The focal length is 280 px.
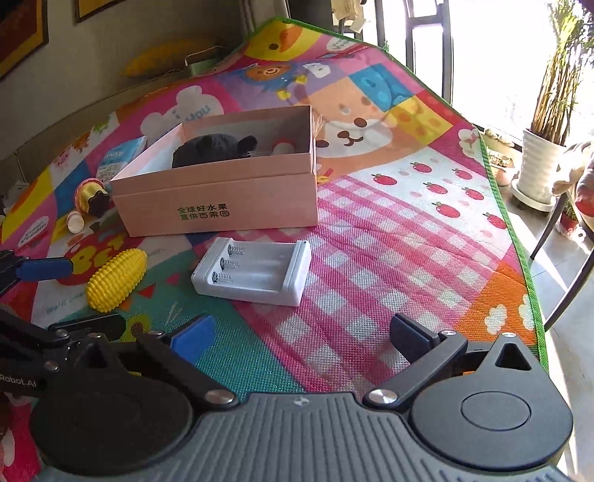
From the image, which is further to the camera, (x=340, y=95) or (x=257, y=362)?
(x=340, y=95)

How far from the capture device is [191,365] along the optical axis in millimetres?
70

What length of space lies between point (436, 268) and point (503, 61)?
2.274 metres

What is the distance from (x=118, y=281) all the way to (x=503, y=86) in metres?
2.488

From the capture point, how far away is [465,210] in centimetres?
26.5

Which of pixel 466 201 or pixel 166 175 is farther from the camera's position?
pixel 466 201

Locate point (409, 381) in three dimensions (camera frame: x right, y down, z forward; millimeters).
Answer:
(29, 35, 64)

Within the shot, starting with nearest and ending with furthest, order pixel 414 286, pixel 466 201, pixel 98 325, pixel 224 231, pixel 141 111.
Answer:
pixel 98 325
pixel 414 286
pixel 224 231
pixel 466 201
pixel 141 111

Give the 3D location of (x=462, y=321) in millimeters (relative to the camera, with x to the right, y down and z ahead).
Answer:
(104, 45, 154)

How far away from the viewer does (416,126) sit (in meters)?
0.426

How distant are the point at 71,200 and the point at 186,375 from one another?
1.674 feet

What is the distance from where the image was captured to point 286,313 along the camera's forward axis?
0.566 feet

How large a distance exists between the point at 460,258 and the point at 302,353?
0.148m

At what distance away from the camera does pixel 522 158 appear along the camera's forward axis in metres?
1.106

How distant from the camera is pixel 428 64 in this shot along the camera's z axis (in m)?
2.122

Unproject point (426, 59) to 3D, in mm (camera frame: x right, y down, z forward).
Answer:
(1276, -1964, 2114)

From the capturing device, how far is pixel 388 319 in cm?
15.9

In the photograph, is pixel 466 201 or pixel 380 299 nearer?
pixel 380 299

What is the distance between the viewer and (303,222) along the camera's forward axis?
9.44 inches

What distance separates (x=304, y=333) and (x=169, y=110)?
0.456 m

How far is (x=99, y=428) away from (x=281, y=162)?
20.2 centimetres

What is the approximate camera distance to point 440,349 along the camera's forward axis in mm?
80

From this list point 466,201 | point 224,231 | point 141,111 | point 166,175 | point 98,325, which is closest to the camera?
point 98,325
